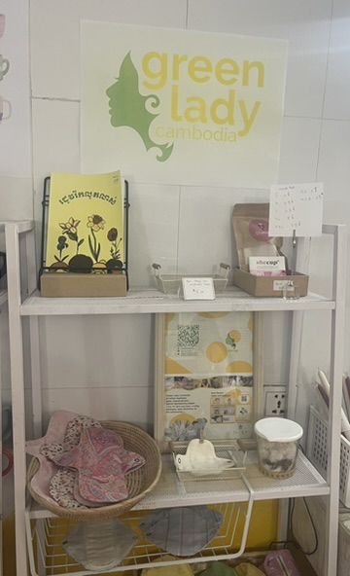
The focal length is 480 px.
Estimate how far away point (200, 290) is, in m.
1.290
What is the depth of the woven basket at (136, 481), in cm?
129.8
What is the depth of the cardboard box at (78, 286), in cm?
124.3
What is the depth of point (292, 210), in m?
1.335
